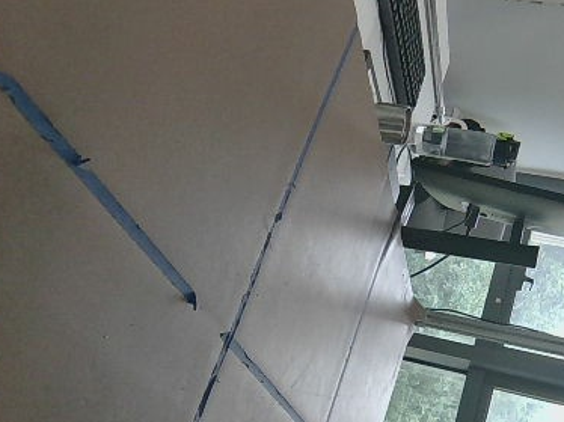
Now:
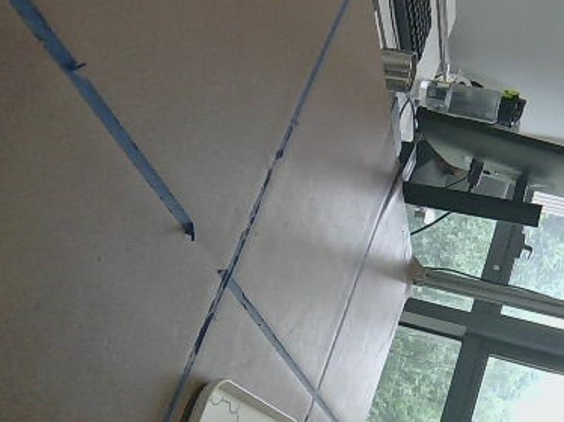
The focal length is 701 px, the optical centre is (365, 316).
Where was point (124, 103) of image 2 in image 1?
[127, 189]
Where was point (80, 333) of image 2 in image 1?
[87, 409]
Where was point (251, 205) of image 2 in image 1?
[251, 269]
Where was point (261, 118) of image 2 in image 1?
[259, 185]
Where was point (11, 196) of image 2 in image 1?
[20, 288]
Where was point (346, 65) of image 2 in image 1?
[341, 125]
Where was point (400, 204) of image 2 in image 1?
[399, 249]
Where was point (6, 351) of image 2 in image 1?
out of view
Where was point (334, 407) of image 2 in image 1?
out of view
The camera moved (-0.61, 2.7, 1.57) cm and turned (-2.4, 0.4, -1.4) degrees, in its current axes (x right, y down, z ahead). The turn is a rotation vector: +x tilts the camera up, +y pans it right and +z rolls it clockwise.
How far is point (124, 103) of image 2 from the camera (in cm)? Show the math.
In image 1: (127, 189)
Lens distortion: small
Corrected for the turn = (127, 189) rotated by (2.4, -0.4, 1.4) degrees = (123, 152)
Shift in y = 152 - 103 = 49 px
Pixels from centre = 152 - 316 = -164 px
Depth = (focal length * move down - pixels from centre * move ahead) / shift = (701 * 2.7 - (-164) * 1.57) / 49 = (1892.7 - (-257.48)) / 49 = 2150.18 / 49 = 43.9 cm
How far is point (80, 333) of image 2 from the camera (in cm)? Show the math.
In image 1: (87, 409)
Lens distortion: small
Corrected for the turn = (87, 409) rotated by (2.4, -0.4, 1.4) degrees = (81, 373)
Shift in y = 373 - 333 = 40 px
Pixels from centre = 373 - 316 = 57 px
Depth = (focal length * move down - pixels from centre * move ahead) / shift = (701 * 2.7 - 57 * 1.57) / 40 = (1892.7 - 89.49) / 40 = 1803.21 / 40 = 45.1 cm
